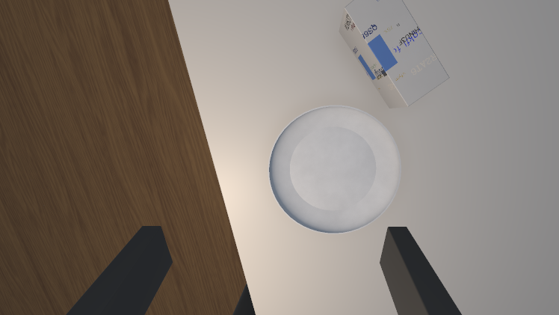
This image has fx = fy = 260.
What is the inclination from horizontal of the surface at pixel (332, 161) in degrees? 0 degrees.
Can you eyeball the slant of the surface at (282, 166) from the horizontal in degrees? 25 degrees.
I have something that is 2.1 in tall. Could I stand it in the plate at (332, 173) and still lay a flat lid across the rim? Nope.
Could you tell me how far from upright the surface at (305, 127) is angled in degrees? 65 degrees.
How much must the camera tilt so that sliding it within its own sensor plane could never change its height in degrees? 13 degrees.
